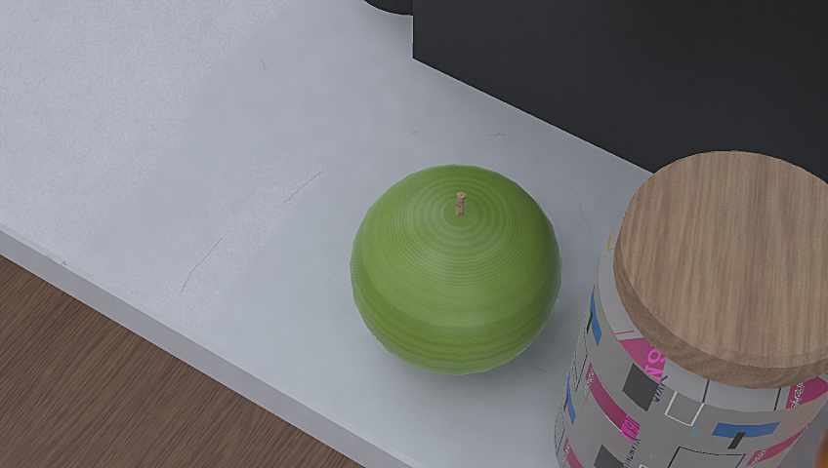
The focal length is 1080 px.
Operator: What's the depth of the point at column 426, row 282 in this frame? [centimeters]
Robot: 33.7 cm
Operator: Distance, the point at column 425, row 262 to the point at column 590, row 248? [centimeters]
Robot: 10.2 cm
Operator: The point at column 477, row 204 and the point at column 590, row 248: which is further from the camera?
Robot: the point at column 590, row 248
Operator: Camera-to-point at column 425, row 262 range? [centimeters]
Robot: 33.7 cm
Operator: Does the gap between the lens and the point at column 585, row 80 exceed 20 cm? (Y/N)
Robot: Y
Operator: Compute the depth of the point at column 286, row 272 in camera coordinates. [centimeters]
Robot: 40.9 cm
Operator: Say the depth of the point at column 481, row 210. [centimeters]
Robot: 34.4 cm
